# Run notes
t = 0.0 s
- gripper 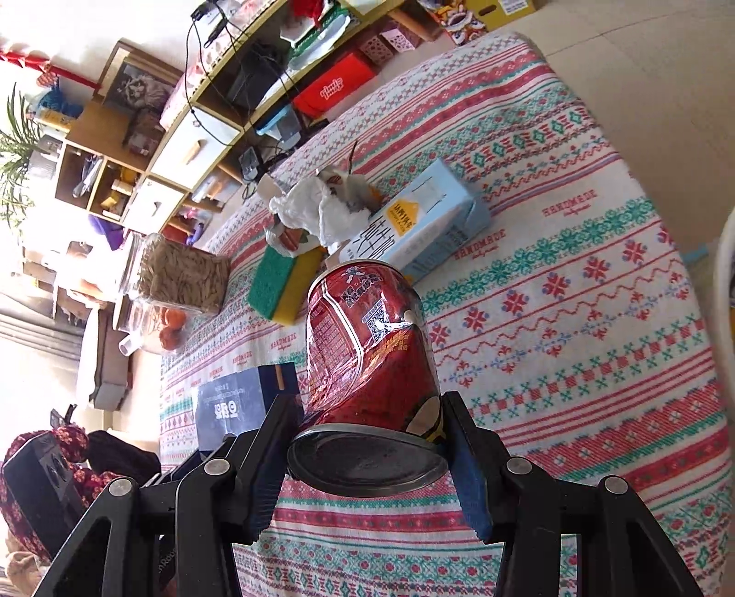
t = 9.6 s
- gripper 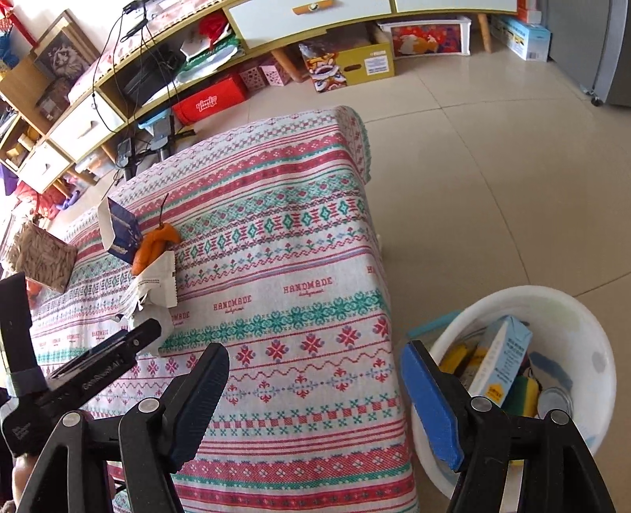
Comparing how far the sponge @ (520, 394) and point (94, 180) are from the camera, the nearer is the sponge @ (520, 394).
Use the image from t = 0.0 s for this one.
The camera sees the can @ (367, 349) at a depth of 0.094 m.
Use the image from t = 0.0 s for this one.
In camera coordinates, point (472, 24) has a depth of 0.637 m.
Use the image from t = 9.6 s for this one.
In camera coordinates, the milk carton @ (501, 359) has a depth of 0.217 m.
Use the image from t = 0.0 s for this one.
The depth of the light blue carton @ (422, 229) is 0.211 m.
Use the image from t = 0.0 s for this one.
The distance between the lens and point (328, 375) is 0.095 m.
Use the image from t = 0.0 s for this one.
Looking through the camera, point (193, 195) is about 1.219 m away.
